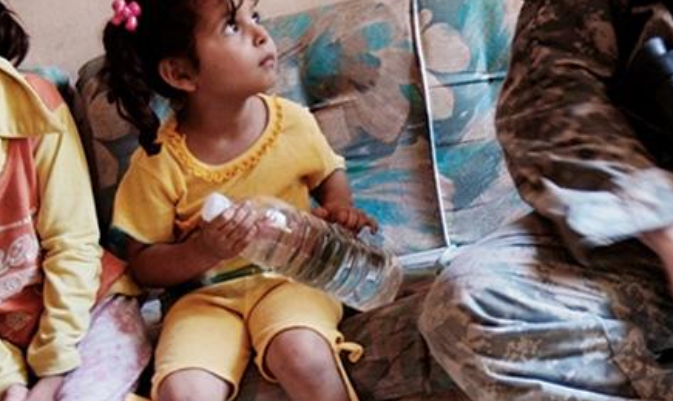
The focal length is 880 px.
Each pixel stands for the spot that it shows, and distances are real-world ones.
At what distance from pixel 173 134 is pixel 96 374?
1.39 feet

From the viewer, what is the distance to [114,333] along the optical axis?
1.39m

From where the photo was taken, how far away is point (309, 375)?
1.19 m

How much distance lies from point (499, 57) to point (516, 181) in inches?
30.5

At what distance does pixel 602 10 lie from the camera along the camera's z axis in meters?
1.15

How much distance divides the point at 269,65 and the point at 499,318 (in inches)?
26.8

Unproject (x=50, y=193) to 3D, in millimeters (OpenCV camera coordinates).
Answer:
(-421, -7, 1425)

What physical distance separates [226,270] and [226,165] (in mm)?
175

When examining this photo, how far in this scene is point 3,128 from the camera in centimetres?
143

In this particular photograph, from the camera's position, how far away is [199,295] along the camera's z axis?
1.39 metres

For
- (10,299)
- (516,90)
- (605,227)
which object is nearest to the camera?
(605,227)

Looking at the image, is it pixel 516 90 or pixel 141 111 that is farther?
pixel 141 111

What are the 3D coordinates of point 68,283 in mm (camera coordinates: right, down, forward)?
(-383, 125, 1371)

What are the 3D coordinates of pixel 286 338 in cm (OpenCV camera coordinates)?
(-6, 19, 123)

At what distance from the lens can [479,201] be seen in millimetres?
1809

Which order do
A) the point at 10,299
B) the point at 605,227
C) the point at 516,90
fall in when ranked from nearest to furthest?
1. the point at 605,227
2. the point at 516,90
3. the point at 10,299

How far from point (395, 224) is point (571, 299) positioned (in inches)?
34.2

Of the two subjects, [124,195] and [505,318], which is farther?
[124,195]

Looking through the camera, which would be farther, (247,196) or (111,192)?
(111,192)

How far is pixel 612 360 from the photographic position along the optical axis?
963 millimetres

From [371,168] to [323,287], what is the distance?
54 centimetres

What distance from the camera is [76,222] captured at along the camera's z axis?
56.1 inches

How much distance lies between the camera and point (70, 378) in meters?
1.32
